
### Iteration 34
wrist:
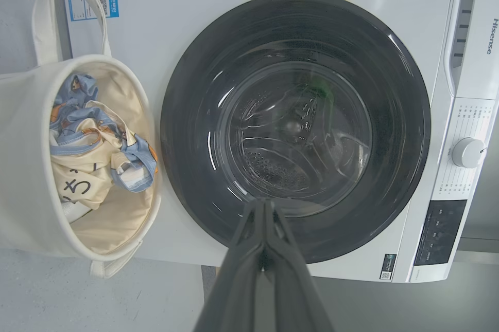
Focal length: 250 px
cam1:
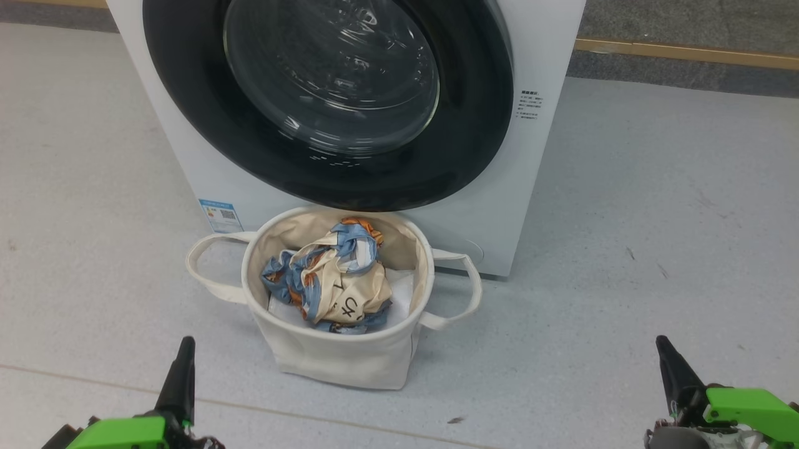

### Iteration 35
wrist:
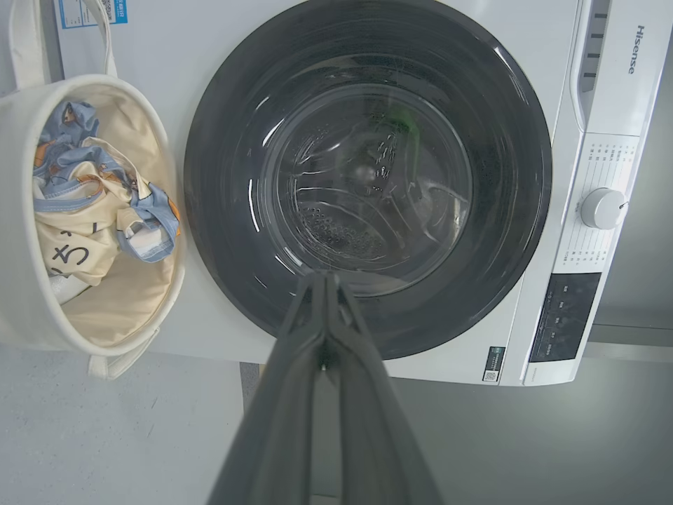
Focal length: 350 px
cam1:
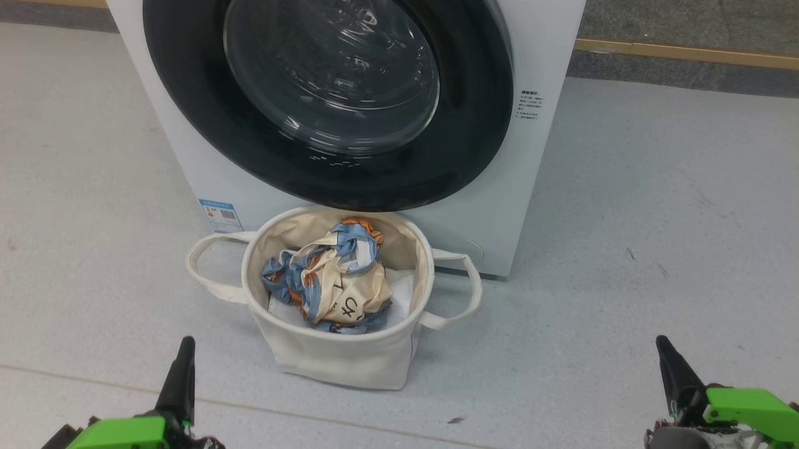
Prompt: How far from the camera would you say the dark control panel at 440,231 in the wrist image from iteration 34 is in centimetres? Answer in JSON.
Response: {"value_cm": 50.0}

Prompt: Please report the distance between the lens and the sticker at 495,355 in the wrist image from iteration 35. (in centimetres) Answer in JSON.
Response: {"value_cm": 53.4}

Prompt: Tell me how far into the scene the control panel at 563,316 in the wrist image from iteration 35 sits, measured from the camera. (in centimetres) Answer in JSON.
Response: {"value_cm": 50.0}

